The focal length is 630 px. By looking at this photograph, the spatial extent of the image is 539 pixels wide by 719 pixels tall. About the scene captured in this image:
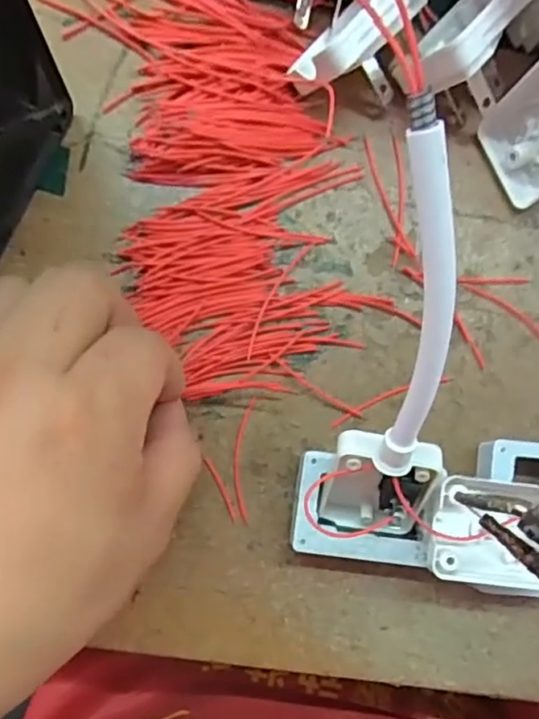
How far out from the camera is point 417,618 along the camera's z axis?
24.6 centimetres

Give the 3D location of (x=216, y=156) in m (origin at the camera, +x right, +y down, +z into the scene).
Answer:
(-0.020, -0.074, 0.269)

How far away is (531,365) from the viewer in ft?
0.877

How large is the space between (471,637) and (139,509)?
0.155 m

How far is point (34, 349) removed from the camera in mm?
177

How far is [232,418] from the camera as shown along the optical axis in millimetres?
258

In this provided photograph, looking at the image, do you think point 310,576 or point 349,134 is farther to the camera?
point 349,134

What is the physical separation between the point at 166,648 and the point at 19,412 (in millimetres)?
130

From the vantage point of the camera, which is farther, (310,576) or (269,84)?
(269,84)

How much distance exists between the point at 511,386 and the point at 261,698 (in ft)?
0.654

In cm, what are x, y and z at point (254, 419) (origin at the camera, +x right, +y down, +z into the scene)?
(-0.6, 2.6, 25.8)

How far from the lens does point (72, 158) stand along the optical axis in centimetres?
27.2

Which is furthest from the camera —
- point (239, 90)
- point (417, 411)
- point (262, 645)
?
point (239, 90)

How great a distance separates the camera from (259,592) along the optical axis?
0.806 ft

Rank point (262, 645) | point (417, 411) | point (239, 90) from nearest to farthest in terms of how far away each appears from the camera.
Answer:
point (417, 411), point (262, 645), point (239, 90)

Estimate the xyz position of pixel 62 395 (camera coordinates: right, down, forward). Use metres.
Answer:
(-0.054, 0.011, 0.168)

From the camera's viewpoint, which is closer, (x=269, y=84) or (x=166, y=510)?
(x=166, y=510)

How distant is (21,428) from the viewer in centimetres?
16.2

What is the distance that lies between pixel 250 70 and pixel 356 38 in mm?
47

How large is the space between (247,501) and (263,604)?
0.141ft

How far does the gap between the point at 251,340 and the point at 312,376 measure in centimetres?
2.9

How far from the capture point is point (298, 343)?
0.851 ft

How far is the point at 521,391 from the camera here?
26.6 cm
